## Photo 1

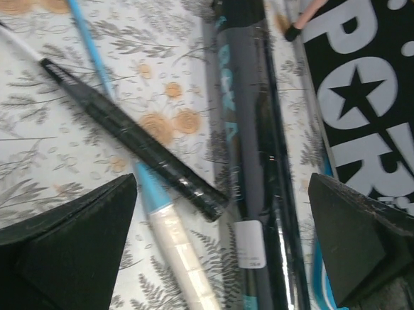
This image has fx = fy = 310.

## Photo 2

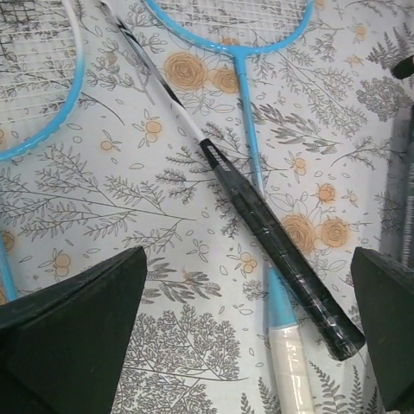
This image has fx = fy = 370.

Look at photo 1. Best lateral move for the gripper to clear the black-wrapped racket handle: right.
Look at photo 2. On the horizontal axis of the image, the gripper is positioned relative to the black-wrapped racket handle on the left.
